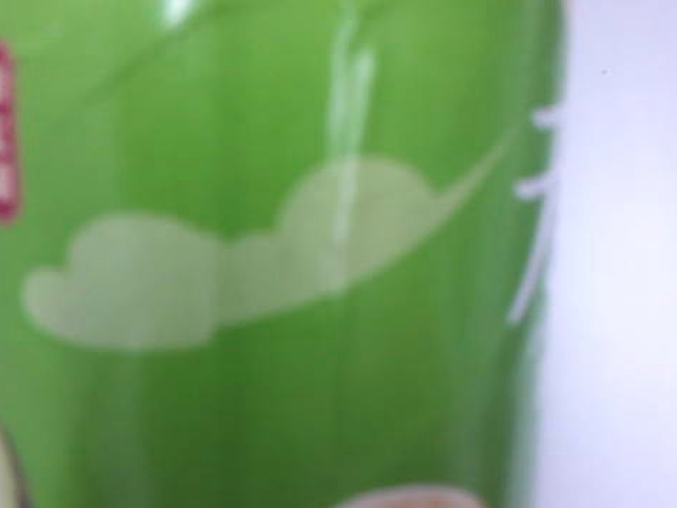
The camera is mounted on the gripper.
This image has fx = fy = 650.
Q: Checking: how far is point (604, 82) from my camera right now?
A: 26.3 cm
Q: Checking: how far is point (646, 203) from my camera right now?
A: 25.0 cm
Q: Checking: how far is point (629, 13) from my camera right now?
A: 26.6 cm
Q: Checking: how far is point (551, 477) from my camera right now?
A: 24.2 cm
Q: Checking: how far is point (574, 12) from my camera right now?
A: 27.2 cm
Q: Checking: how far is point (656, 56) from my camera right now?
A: 26.0 cm
